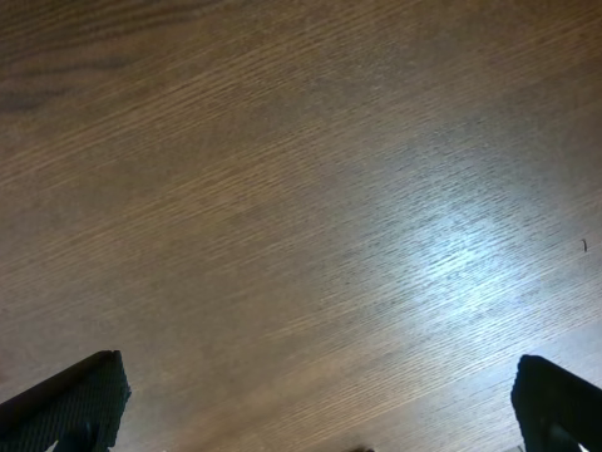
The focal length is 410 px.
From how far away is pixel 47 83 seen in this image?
0.22m

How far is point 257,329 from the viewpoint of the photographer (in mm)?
273

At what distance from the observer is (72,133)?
0.23 meters

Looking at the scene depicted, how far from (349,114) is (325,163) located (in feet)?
0.10

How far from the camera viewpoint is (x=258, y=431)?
301 mm

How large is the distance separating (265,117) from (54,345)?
199 mm

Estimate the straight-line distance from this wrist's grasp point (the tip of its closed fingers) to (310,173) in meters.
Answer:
0.16

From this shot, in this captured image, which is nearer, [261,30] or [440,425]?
[261,30]

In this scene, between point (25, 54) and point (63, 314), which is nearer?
point (25, 54)

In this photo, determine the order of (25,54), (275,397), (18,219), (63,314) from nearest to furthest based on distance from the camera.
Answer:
(25,54), (18,219), (63,314), (275,397)

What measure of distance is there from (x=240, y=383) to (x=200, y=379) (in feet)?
0.09

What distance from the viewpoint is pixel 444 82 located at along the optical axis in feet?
0.75

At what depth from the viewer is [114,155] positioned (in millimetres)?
230

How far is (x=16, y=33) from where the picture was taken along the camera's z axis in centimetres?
20.7

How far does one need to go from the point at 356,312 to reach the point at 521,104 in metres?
0.17

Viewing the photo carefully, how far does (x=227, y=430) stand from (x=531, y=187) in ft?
0.88

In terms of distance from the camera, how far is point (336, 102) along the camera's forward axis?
229 millimetres

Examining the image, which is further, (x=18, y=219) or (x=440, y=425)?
(x=440, y=425)

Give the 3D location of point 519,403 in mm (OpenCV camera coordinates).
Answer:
(50, 40, 90)

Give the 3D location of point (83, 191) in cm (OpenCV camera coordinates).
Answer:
(-12.4, -2.0, 23.5)

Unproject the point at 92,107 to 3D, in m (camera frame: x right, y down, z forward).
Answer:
(-0.112, -0.064, 0.221)

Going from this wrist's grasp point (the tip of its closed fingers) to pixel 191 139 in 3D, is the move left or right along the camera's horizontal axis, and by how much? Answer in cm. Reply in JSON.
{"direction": "left", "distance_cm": 6.5}

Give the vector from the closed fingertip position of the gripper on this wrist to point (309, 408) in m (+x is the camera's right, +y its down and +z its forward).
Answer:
(0.003, 0.099, 0.203)

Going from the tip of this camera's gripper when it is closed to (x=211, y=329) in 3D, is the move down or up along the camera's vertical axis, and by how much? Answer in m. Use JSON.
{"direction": "down", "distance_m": 0.034}

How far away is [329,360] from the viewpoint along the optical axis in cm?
28.5

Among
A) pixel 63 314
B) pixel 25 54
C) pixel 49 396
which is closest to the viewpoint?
pixel 49 396
